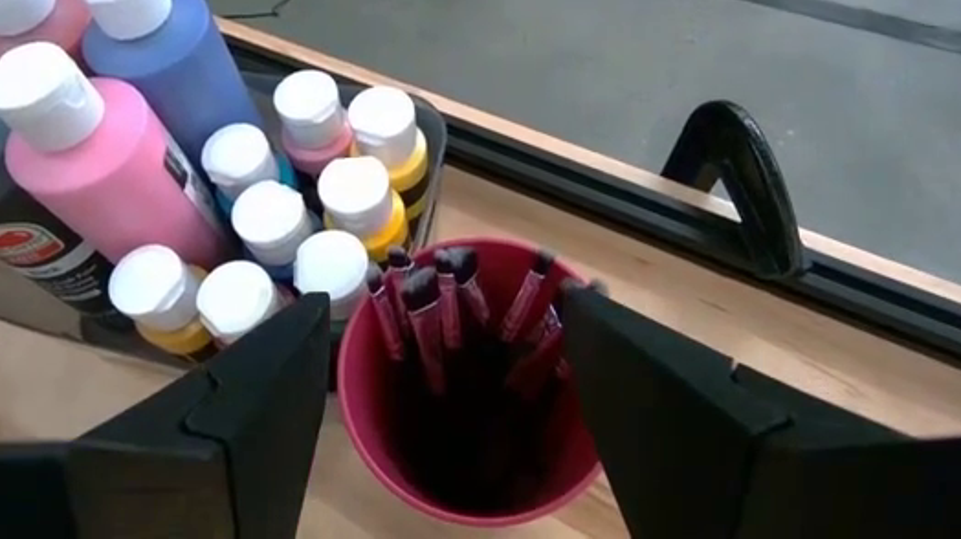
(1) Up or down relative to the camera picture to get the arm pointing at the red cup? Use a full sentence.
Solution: Aiming the end effector at the red cup requires, in the camera image, a move down.
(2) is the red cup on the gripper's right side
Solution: No.
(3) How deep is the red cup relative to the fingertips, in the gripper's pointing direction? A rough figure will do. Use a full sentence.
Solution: Ignoring sideways offset, the red cup is ahead of the fingertips along the gripper's pointing direction by 2 in.
